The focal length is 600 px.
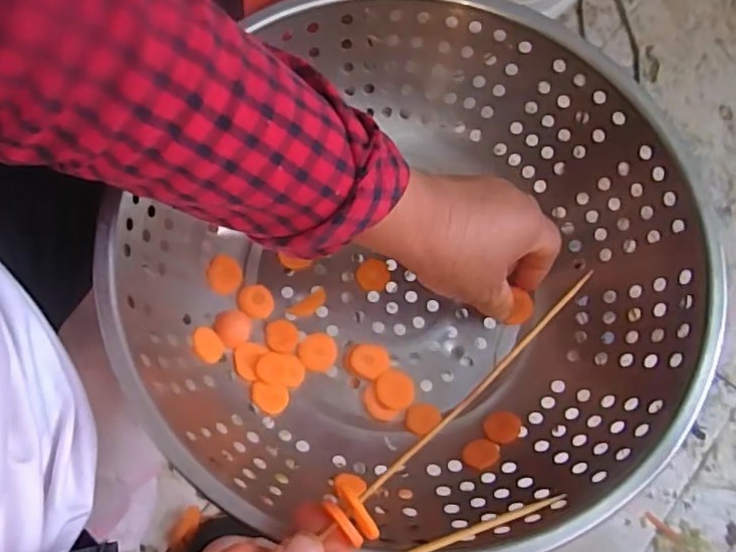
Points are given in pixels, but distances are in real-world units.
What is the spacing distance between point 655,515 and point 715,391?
166mm

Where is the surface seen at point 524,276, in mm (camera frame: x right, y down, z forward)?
(105, 0, 414)

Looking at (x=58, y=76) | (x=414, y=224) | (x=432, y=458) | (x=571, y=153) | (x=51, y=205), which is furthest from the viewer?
(x=51, y=205)

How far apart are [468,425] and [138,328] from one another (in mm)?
212

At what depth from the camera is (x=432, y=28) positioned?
0.40 meters

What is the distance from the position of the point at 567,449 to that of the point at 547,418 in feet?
0.10

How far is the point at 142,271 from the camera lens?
344mm

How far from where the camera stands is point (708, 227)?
346 millimetres

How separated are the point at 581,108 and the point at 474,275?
0.464 ft

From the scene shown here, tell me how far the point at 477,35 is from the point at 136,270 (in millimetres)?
263

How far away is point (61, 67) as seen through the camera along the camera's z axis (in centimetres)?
19.9

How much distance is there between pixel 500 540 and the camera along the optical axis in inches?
11.52

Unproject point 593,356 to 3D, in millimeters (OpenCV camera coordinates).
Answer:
(141, 51, 387)

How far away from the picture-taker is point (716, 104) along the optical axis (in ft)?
2.79

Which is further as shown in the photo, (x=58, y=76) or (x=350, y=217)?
(x=350, y=217)

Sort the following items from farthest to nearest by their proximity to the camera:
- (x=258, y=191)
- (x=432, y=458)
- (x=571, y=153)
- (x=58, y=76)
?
1. (x=571, y=153)
2. (x=432, y=458)
3. (x=258, y=191)
4. (x=58, y=76)

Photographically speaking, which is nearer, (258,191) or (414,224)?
(258,191)

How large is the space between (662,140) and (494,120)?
111 millimetres

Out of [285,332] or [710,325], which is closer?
[710,325]

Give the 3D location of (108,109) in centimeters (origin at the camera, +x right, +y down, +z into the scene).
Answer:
(-9.6, -6.2, 21.8)

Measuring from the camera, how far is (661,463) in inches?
11.84

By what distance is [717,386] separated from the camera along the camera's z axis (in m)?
0.73

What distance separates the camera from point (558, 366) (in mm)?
399
